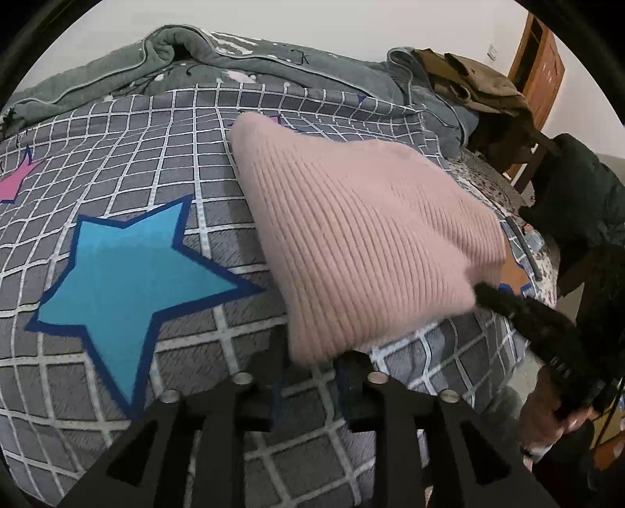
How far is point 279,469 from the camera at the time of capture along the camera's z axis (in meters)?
0.099

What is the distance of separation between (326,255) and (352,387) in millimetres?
53

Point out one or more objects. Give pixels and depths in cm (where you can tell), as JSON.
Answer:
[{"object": "blue star", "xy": [125, 282], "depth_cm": 11.5}, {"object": "wooden cabinet", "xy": [538, 66]}, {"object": "grid-patterned bed cover", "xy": [156, 156], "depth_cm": 22.2}, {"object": "rumpled grey quilt", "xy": [195, 66]}, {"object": "pink ribbed knit garment", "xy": [359, 250], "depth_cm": 10.1}]

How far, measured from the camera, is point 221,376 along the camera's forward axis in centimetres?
10.8

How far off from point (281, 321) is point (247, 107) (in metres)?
0.431

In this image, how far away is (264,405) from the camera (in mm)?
67

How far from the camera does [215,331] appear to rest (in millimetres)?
119

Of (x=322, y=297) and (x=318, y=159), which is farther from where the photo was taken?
(x=318, y=159)

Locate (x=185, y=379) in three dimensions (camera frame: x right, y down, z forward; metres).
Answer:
(-0.062, 0.054, 0.101)

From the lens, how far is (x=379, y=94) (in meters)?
0.455

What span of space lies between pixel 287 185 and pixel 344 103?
1.448 feet

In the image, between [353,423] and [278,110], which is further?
[278,110]

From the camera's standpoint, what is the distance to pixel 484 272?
0.506 feet

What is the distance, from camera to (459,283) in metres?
0.130

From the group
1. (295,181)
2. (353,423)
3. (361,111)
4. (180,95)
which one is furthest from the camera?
(361,111)

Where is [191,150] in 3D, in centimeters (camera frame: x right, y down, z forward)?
(-14.5, -15.0, 24.5)

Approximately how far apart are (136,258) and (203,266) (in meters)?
0.048

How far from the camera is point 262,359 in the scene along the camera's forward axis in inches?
3.45
